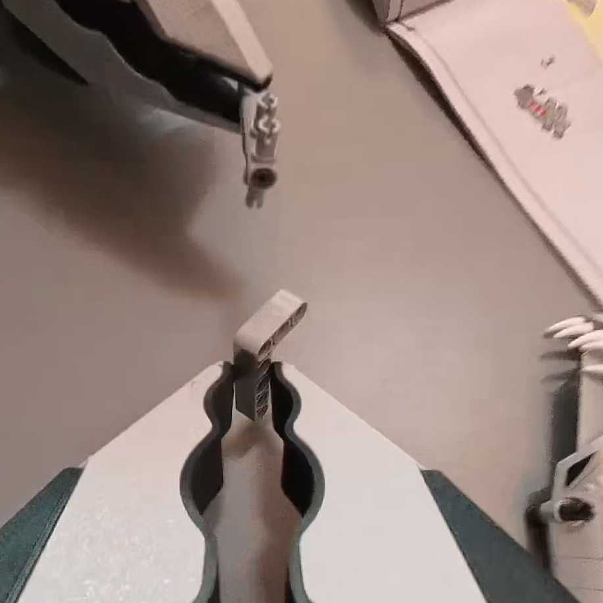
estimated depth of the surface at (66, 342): 7.5 inches
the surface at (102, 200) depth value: 8.7 inches
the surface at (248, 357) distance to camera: 5.7 inches
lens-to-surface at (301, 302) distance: 6.2 inches
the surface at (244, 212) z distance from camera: 8.6 inches
